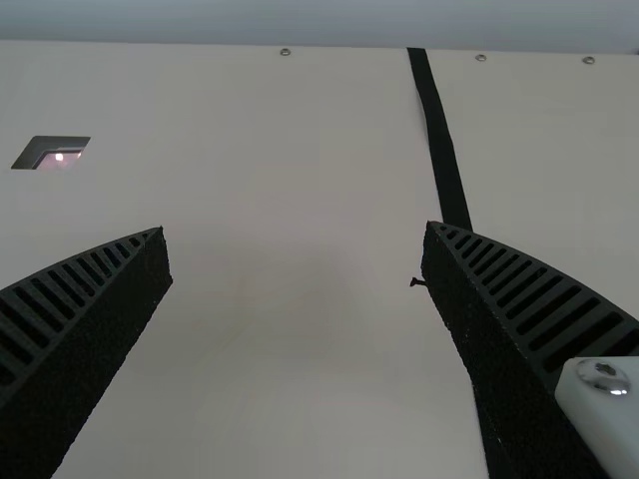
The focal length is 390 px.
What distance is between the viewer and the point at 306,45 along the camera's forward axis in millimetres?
557

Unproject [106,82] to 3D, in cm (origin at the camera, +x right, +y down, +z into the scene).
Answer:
(-26.2, -19.2, 47.5)

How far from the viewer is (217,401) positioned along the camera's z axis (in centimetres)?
25.8

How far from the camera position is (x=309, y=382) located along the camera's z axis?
0.266 meters

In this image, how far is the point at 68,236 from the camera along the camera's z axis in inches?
13.27

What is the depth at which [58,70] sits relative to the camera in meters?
0.489

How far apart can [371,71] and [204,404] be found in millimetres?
419

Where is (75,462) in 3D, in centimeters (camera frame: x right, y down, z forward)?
(-15.0, 13.7, 23.7)

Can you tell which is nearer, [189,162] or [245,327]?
[245,327]

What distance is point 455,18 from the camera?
0.526 meters

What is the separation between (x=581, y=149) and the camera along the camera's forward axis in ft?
1.333

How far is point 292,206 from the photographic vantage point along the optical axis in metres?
0.359

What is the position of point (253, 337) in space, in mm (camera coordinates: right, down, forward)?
(-49, 72, 285)

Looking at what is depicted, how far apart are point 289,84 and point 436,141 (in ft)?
0.627

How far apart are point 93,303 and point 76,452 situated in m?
0.220

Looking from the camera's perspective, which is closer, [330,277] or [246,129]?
[330,277]

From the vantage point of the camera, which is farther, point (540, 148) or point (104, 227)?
point (540, 148)

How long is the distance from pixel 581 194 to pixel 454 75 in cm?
21.4

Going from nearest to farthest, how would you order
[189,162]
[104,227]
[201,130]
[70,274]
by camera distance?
[70,274]
[104,227]
[189,162]
[201,130]

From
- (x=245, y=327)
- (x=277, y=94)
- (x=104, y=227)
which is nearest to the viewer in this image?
(x=245, y=327)

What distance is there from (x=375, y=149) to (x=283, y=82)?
0.520 feet

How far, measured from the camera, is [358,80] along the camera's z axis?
47.8cm

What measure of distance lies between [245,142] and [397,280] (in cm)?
21.7
